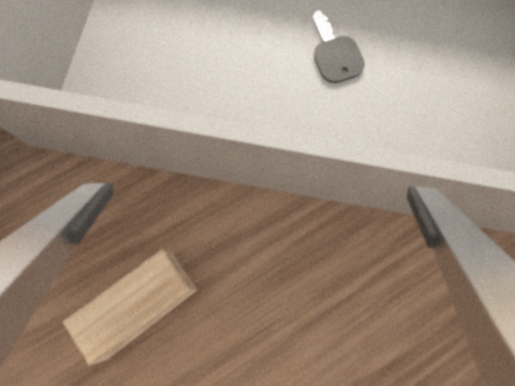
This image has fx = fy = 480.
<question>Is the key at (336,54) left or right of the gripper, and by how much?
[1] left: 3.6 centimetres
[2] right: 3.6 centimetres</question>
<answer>2</answer>
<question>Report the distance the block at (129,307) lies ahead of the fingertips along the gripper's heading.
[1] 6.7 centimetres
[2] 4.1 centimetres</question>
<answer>2</answer>
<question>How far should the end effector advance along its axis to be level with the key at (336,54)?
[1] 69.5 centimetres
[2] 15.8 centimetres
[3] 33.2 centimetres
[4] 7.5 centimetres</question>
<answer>2</answer>
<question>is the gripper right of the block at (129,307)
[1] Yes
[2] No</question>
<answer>1</answer>
